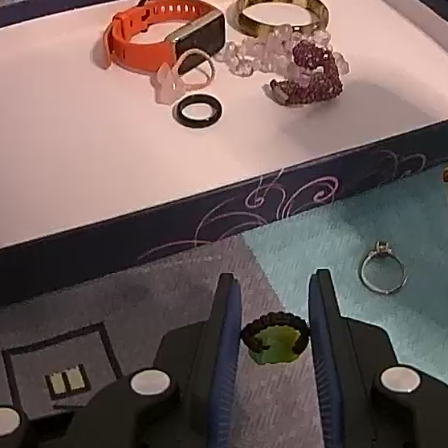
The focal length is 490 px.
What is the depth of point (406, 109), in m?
0.258
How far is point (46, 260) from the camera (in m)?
0.153
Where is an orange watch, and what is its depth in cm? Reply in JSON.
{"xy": [206, 26], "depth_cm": 25.9}
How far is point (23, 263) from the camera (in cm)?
14.9
